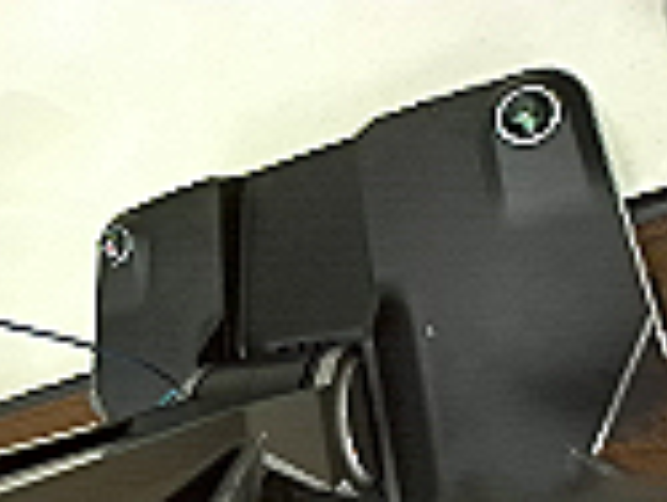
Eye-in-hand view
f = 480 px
Quick one: pixel (381, 387) or pixel (232, 61), which is farther out from the camera?
Pixel (232, 61).
What is the Euclidean distance between pixel (232, 61) and pixel (573, 285) (mm)? No need to be exact.
766 mm.
Need depth of pixel (434, 472) from the camera. (in mm) No need to be exact.
412 mm.
Please tell me the depth of pixel (184, 259) as seen from the camera. (in mm) No need to be exact.
609 mm.
Which is the more faraway one, pixel (221, 104) or pixel (573, 285)?
Pixel (221, 104).
From this vantage point, how far off is pixel (626, 403) (mm)? No need to be exact.
368 mm.
How far is it from pixel (626, 403) over to pixel (381, 387) (mm)? No need to be exact.
191 mm.
Q: distance between pixel (184, 259) and pixel (434, 472) (mm)? No need to be exact.
382 mm.
